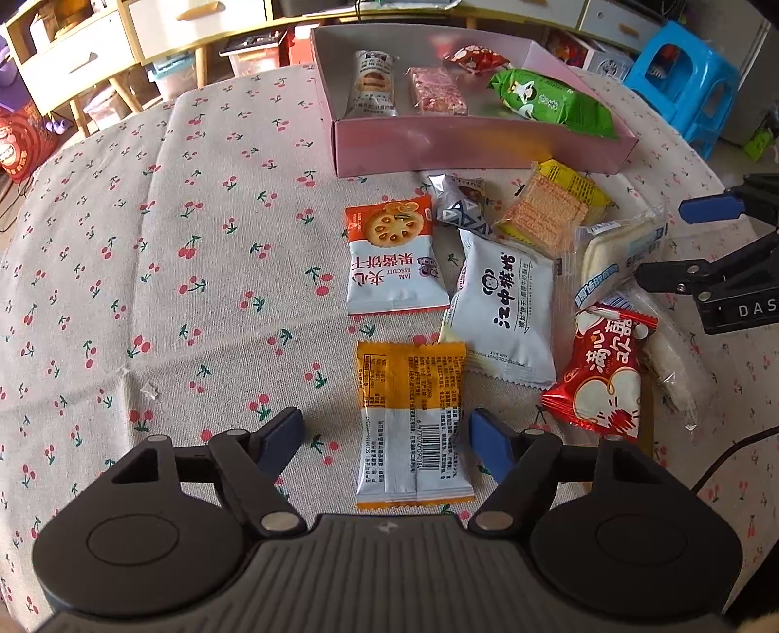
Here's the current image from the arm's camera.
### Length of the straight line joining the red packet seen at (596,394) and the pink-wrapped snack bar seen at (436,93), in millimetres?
232 millimetres

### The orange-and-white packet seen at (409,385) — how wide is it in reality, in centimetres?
4 centimetres

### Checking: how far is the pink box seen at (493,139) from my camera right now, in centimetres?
21 centimetres

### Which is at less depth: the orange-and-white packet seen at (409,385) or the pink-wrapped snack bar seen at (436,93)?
the orange-and-white packet

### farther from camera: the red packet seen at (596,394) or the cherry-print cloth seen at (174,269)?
the cherry-print cloth

